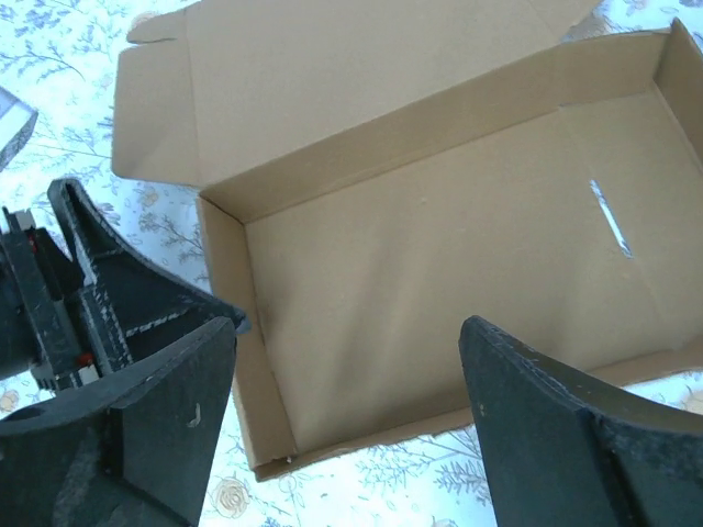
Q1. I want to know how far the surface at x=63, y=406 is from the surface at x=151, y=158. Roughly is fine. Answer in a sentence.
A1. The segment joining the surface at x=63, y=406 and the surface at x=151, y=158 has a length of 295 millimeters.

Q2. How much greater is the camera distance to the surface at x=93, y=328 than to the surface at x=613, y=469? Roughly is fine. Answer in a sentence.
A2. With the surface at x=613, y=469 set to zero depth, the surface at x=93, y=328 sits at 147 millimeters.

Q3. Is the surface at x=63, y=406 set back farther from the camera than the surface at x=476, y=264?
A3. no

Q4. Estimate the camera's range to the surface at x=151, y=158. Roughly is fine. Answer in a sentence.
A4. The camera sees the surface at x=151, y=158 at a depth of 339 millimeters.

Q5. Give the depth of the surface at x=622, y=191 relative to the camera. Roughly is fine. Answer in a sentence.
A5. In camera coordinates, the surface at x=622, y=191 has a depth of 319 millimeters.

